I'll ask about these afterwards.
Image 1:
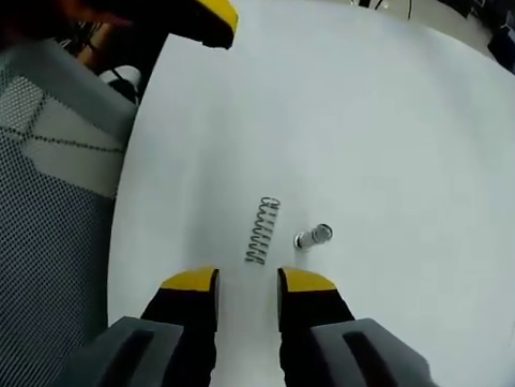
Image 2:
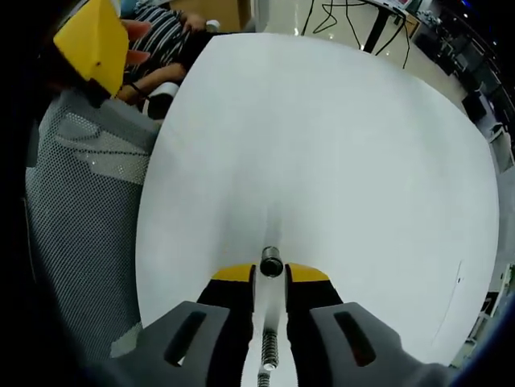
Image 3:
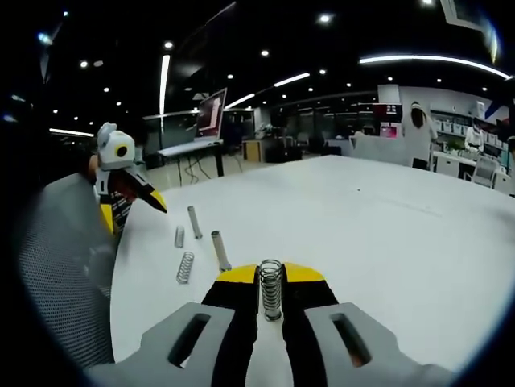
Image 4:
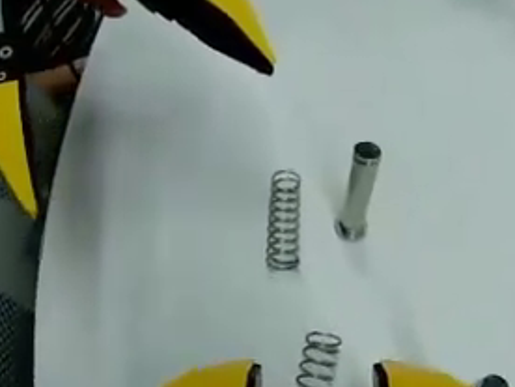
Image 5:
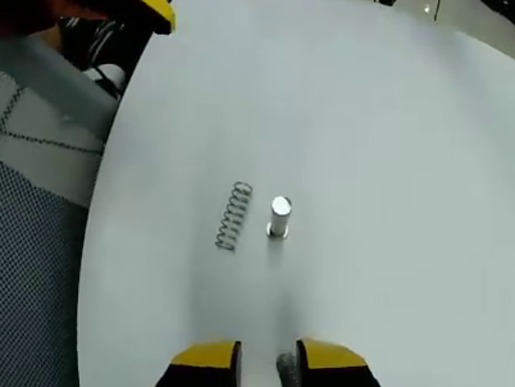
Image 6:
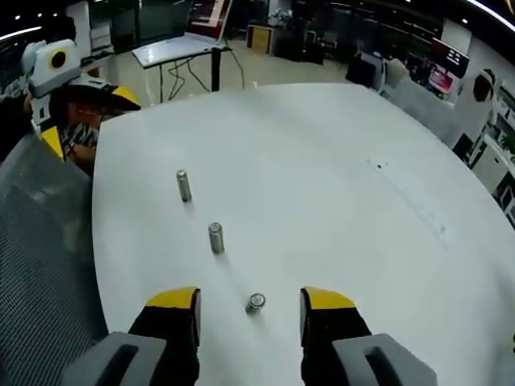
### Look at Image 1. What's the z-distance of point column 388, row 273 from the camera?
16.6 cm

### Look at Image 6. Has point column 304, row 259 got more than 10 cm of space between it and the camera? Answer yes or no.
yes

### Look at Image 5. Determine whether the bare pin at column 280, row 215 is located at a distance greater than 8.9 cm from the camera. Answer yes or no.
yes

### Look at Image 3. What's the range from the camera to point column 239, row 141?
504.9 cm

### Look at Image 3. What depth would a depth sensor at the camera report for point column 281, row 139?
489.5 cm

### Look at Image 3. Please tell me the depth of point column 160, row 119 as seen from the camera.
420.6 cm

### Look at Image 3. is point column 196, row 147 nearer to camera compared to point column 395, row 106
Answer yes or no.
yes

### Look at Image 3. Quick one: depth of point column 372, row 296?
13.0 cm

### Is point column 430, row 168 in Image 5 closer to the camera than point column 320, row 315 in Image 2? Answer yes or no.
no

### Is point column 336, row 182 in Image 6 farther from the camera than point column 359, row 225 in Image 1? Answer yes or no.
yes

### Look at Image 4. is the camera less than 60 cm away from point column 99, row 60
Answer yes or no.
yes

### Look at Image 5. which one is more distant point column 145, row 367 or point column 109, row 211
point column 109, row 211

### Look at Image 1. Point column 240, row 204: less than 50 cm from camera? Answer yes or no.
yes

